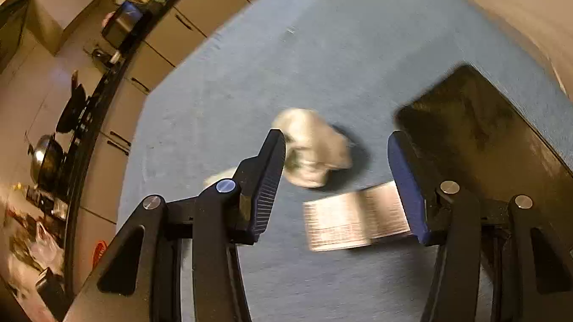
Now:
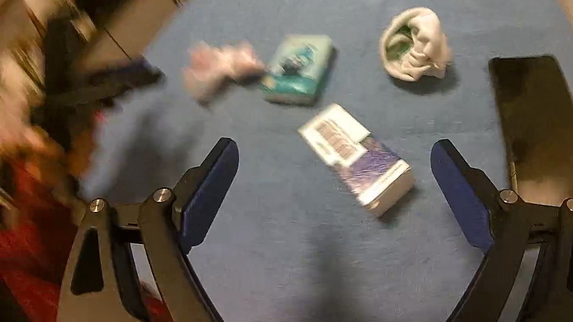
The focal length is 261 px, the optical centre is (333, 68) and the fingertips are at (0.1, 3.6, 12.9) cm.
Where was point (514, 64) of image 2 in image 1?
[424, 105]
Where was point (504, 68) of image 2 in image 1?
[415, 116]
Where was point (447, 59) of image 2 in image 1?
[342, 150]
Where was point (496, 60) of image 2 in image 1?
[402, 111]
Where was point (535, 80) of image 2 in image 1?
[458, 105]
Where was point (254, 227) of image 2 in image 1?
out of view
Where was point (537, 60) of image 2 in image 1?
[448, 83]
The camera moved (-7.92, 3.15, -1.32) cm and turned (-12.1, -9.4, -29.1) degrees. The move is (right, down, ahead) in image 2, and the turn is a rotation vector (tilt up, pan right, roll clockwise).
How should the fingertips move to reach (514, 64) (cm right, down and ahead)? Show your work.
Match in image 1: (424, 105)
Lens distortion: too large to triangulate
Depth by eye ≈ 19.9 cm
Right of the camera ≈ 16.7 cm
Down from the camera ≈ -0.4 cm
Offset = (right, down, depth) − fingertips = (16.7, -0.4, 19.9) − (0.1, 3.6, 12.9) = (16.6, -4.0, 7.0) cm
Is that point where the fingertips would close? no
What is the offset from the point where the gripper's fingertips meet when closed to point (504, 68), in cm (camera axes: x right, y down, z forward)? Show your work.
Match in image 1: (415, 116)
Lens distortion: too large to triangulate
Depth by eye ≈ 20.0 cm
Right of the camera ≈ 15.5 cm
Down from the camera ≈ 0.0 cm
Offset = (right, down, depth) − fingertips = (15.5, 0.0, 20.0) − (0.1, 3.6, 12.9) = (15.4, -3.6, 7.1) cm
Is that point where the fingertips would close? no
